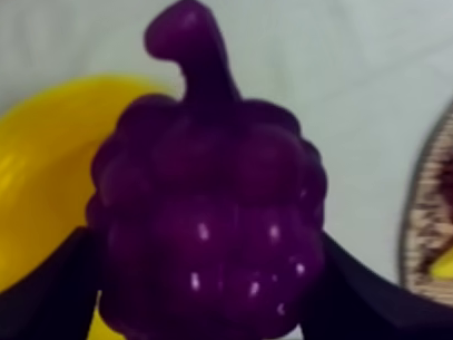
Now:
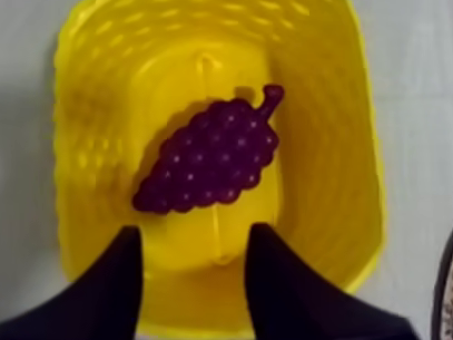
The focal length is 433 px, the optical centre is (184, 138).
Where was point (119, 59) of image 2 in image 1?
[23, 188]
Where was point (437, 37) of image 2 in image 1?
[325, 27]
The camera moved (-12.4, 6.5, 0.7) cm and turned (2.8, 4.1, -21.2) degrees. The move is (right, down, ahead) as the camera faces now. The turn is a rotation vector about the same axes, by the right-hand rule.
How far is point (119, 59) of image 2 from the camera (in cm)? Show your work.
In image 1: (23, 188)
Lens distortion: too large to triangulate
Depth by eye ≈ 34.0 cm
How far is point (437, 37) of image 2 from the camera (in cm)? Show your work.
In image 1: (325, 27)
Lens distortion: too large to triangulate
Depth by eye ≈ 35.5 cm
